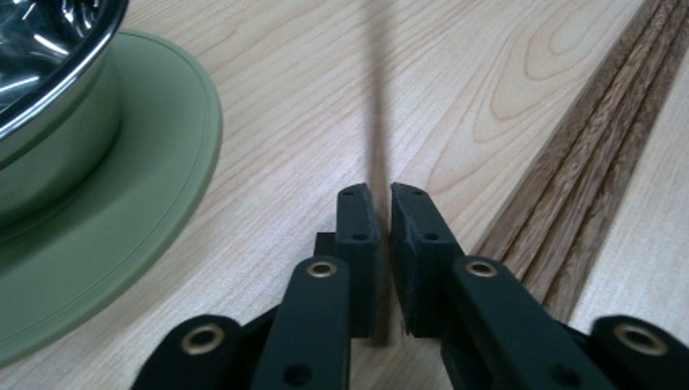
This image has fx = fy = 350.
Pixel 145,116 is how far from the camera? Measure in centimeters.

15.6 centimeters

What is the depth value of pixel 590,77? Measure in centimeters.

16.3 centimeters

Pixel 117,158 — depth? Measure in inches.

5.4 inches

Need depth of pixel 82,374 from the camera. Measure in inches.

3.9 inches

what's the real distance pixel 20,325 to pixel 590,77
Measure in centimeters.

23.8 centimeters

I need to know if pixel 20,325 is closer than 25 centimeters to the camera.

yep

